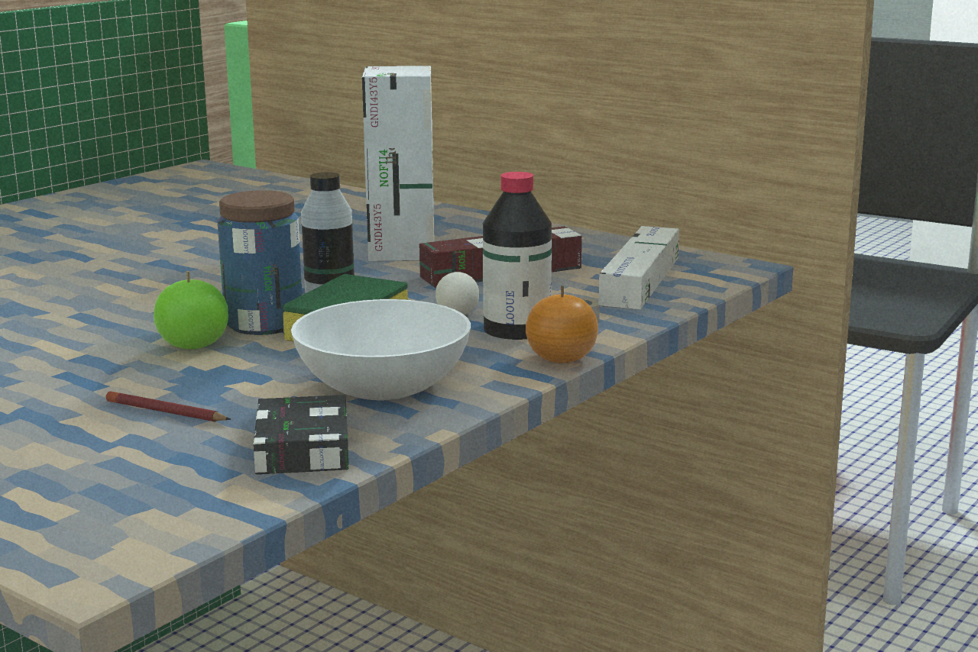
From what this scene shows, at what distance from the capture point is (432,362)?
1.139 metres

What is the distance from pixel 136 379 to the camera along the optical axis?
4.025ft

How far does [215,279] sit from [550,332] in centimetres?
44.8

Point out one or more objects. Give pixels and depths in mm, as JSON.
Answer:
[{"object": "bowl", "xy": [381, 338], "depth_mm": 1256}]

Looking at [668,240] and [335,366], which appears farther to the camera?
[668,240]

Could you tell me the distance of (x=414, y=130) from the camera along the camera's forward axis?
152.4cm

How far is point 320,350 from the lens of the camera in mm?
1133

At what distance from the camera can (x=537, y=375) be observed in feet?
4.033

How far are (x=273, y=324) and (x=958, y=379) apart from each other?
1584 millimetres

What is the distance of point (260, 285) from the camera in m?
1.314

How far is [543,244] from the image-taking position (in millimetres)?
1299

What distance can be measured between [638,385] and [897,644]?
674mm

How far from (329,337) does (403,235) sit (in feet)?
1.133

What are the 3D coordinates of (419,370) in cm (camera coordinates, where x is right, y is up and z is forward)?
(-5.6, -3.6, 113.7)

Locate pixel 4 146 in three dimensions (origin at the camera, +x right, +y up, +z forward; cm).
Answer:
(-62.4, 23.1, 182.1)

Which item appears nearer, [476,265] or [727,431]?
[476,265]

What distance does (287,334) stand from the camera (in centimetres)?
131.5

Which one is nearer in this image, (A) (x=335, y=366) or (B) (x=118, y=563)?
(B) (x=118, y=563)
